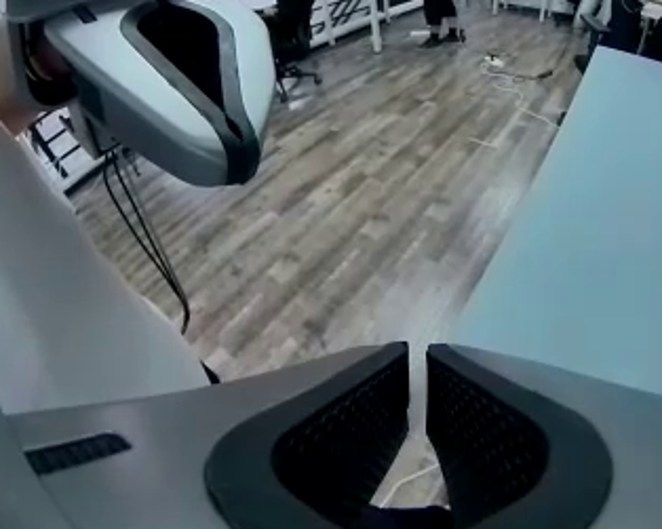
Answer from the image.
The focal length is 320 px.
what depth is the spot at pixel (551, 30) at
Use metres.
about 2.40 m

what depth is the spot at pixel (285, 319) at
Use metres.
about 1.29 m

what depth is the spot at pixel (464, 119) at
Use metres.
about 1.75 m

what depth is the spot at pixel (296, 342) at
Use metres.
about 1.23 m

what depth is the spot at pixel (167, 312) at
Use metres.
about 1.45 m

